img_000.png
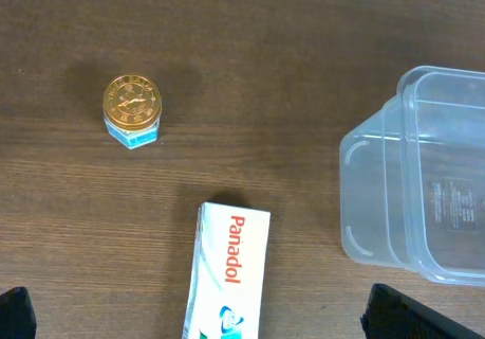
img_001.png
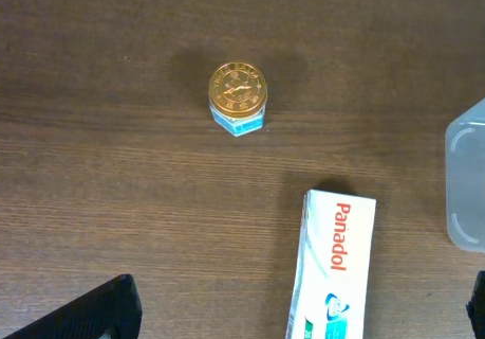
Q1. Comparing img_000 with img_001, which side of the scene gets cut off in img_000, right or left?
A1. left

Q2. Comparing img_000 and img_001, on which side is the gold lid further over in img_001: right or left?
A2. right

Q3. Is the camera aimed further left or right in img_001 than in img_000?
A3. left

